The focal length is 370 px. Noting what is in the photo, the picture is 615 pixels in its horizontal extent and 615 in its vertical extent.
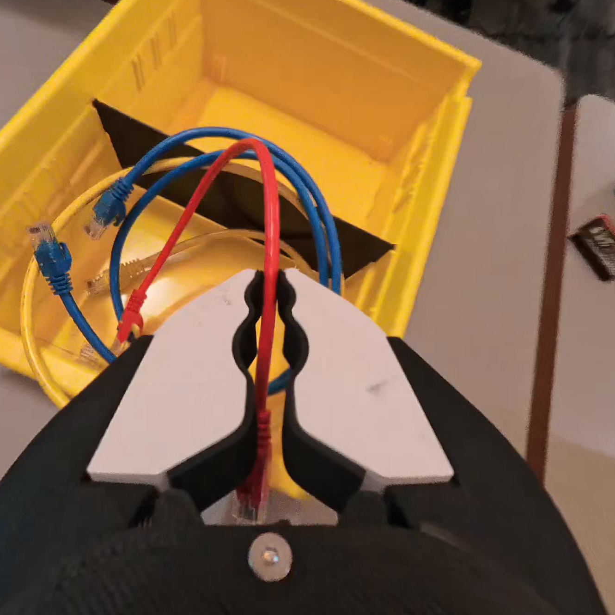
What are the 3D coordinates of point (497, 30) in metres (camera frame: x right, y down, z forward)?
(0.784, -1.167, 1.620)

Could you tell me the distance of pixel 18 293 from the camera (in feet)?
0.67

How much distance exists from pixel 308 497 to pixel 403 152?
0.895ft

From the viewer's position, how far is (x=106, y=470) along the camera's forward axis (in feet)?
0.20

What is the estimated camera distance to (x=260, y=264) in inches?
11.17

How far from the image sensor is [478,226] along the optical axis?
0.36m

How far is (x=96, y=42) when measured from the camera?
0.614 feet

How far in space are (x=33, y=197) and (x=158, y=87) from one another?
0.426 feet

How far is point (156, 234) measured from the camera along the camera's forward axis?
0.27 meters

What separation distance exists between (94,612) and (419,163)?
27.2cm

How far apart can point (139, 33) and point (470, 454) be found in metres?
0.28

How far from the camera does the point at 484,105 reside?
403mm

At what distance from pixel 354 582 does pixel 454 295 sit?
305 mm

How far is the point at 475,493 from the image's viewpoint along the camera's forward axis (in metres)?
0.07

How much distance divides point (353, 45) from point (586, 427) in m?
0.35

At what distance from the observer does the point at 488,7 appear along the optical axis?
1649 millimetres

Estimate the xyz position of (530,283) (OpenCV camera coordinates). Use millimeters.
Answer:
(194, -22, 352)

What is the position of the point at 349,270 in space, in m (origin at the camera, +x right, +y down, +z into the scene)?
(0.028, -0.027, 0.270)
